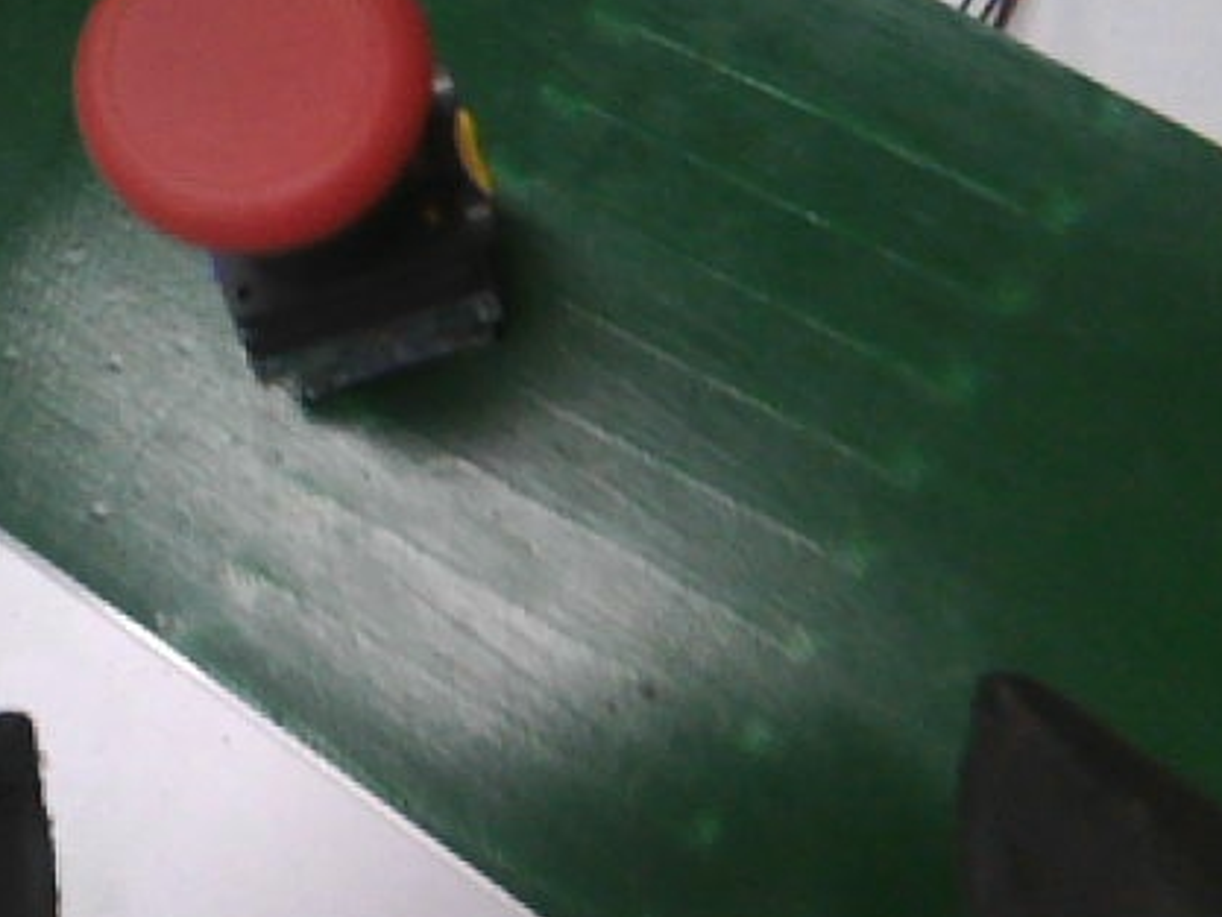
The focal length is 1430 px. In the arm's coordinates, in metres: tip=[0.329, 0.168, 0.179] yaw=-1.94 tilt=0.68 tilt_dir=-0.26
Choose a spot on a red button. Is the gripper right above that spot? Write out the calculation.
Red button: at (256, 65)
Spot straight below the gripper: (575, 833)
Gap right in the picture ≈ -0.028 m
Gap up in the picture ≈ 0.079 m
Picture right, in the arm's axes = (cos(yaw), sin(yaw)) = (cos(-1.94), sin(-1.94)) = (-0.361, -0.933)
Picture up, in the arm's axes = (-sin(yaw), cos(yaw)) = (0.933, -0.361)
Move = gap right × picture right + gap up × picture up = -0.028 × (-0.361, -0.933) + 0.079 × (0.933, -0.361) = (0.084, -0.002) m
Target = tip + move = (0.329, 0.168) + (0.084, -0.002) = (0.413, 0.166) m
Length of the move = √(0.084² + (-0.002)²) = 0.084 m
Lined up (within 0.02 m)? 0.084 ≥ 0.02, so no
